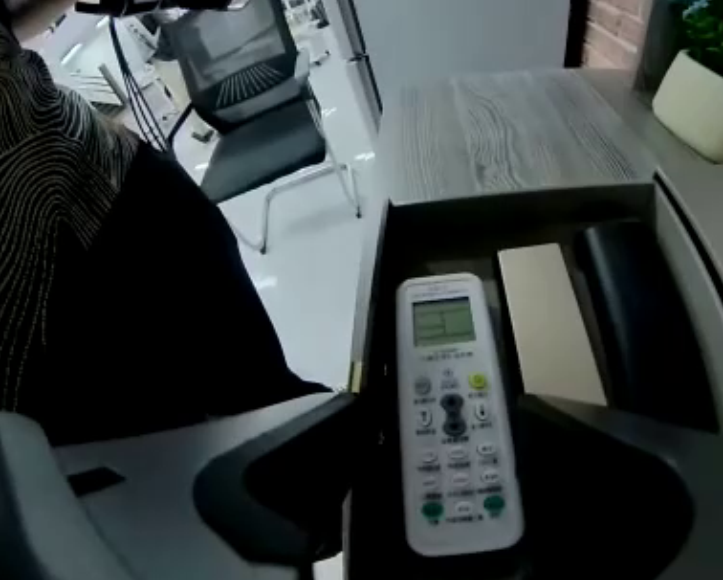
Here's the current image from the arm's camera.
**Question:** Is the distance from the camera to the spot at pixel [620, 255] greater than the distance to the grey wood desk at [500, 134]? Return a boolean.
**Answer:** false

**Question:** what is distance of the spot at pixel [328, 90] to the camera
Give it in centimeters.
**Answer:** 211.6

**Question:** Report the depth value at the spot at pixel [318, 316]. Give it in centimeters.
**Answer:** 104.7

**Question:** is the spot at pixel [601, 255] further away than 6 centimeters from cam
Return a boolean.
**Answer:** true

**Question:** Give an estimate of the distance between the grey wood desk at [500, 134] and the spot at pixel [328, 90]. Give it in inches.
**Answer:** 96.1

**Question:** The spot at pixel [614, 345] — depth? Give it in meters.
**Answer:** 0.107

